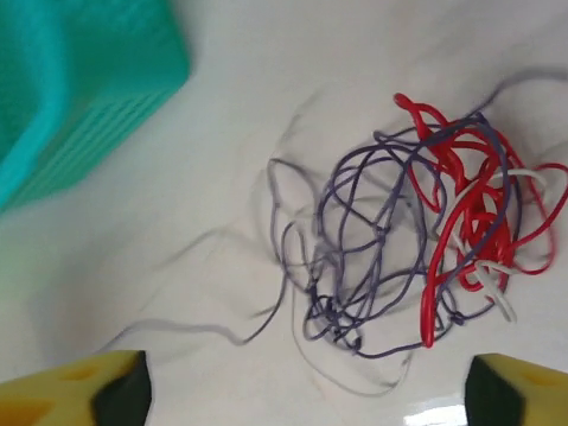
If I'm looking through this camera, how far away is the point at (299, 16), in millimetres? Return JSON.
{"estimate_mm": 238}
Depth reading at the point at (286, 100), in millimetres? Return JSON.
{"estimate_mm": 252}
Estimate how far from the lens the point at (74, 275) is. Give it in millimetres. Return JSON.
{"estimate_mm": 447}
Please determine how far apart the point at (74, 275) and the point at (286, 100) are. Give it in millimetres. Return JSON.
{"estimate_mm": 304}
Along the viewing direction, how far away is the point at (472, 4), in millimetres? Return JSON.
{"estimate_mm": 184}
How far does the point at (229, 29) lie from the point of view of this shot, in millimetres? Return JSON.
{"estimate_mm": 270}
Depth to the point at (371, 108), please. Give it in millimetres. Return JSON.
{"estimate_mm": 221}
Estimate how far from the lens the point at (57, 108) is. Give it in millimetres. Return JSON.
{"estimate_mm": 201}
